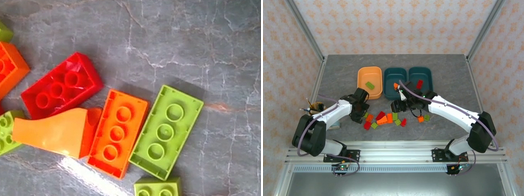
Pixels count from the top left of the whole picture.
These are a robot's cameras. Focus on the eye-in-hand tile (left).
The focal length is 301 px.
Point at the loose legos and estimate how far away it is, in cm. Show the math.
Position in the image: (119, 122)
Edge pixels: (103, 170), (130, 95)
Size in pixels = √((130 − 103)² + (170 − 95)²) = 80 px
Actual size ≈ 6.3 cm
Depth = focal length × actual size ÷ size in pixels = 301 × 6.3 ÷ 80 = 23.7 cm
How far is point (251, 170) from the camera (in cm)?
20.7
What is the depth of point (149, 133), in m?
0.226
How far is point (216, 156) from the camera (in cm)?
21.6
